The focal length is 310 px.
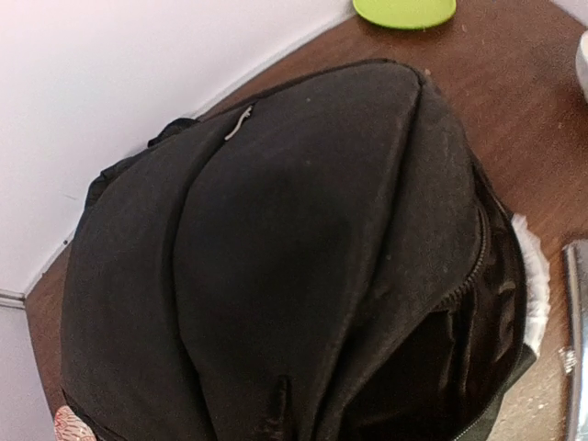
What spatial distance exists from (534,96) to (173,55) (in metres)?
0.45

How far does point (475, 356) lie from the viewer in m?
0.17

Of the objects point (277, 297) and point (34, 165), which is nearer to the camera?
point (277, 297)

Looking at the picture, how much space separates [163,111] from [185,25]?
0.13 m

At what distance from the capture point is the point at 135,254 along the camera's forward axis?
0.737ft

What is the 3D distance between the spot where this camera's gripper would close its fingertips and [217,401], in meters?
0.09

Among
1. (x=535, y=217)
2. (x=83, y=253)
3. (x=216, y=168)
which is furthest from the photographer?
(x=83, y=253)

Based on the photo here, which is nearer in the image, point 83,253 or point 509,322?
point 509,322

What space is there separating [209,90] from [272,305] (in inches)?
14.44

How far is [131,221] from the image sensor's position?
0.24 meters

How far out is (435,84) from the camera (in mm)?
312

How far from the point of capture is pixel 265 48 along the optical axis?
0.40 meters

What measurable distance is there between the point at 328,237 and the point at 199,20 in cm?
34.1

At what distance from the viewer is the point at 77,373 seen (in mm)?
225

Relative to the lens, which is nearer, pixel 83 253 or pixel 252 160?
pixel 252 160

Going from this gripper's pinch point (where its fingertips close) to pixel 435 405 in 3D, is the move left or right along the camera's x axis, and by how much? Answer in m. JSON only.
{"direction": "right", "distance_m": 0.086}

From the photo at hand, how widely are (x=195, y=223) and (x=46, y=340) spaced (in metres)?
0.47

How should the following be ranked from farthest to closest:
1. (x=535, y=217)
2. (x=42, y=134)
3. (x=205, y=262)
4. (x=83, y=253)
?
(x=42, y=134) > (x=83, y=253) > (x=535, y=217) > (x=205, y=262)

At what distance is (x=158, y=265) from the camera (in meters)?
0.21

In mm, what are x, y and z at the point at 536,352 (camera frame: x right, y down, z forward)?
(163, 85, 161)

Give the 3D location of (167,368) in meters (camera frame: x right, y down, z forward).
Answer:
(-0.089, 0.092, 0.178)

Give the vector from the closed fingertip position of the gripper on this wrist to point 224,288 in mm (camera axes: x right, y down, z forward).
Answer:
(-46, -18, 82)

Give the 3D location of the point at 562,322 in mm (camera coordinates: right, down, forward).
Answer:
(243, 87, 209)

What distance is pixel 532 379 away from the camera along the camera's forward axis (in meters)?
0.20

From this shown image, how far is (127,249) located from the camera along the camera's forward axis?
232 millimetres

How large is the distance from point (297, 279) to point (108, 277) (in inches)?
7.35

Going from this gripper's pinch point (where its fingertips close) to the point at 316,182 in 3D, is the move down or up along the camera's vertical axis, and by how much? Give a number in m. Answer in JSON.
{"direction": "up", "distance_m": 0.078}
